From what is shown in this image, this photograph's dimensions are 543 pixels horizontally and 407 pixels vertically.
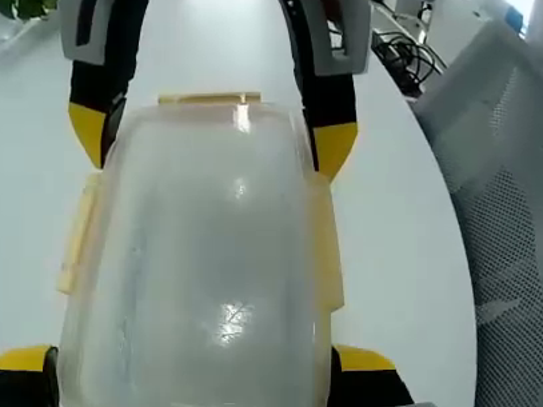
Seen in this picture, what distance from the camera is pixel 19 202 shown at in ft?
0.61

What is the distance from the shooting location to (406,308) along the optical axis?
6.89 inches

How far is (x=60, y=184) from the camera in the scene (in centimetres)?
19.8

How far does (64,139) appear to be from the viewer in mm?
227

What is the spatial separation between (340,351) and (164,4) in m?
0.60

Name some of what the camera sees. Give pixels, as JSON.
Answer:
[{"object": "grey mesh chair", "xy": [532, 230]}, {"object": "clear plastic container", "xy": [196, 267]}]

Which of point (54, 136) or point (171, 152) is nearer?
point (171, 152)

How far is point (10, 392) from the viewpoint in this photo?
0.04 m

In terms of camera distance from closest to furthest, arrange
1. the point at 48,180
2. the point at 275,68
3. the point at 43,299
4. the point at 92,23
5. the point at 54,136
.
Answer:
the point at 92,23 < the point at 43,299 < the point at 48,180 < the point at 54,136 < the point at 275,68

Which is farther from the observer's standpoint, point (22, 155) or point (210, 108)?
point (22, 155)

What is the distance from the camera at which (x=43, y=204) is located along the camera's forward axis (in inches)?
7.34

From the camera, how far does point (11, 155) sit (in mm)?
214

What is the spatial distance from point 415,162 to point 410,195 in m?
0.04

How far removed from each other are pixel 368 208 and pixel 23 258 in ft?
0.92

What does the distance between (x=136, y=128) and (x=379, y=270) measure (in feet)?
0.63

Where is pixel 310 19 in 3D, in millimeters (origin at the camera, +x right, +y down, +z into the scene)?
(18, -68, 89)

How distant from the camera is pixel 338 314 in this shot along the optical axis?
0.17 metres

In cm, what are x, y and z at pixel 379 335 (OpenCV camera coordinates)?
(7.6, 8.4, 16.4)
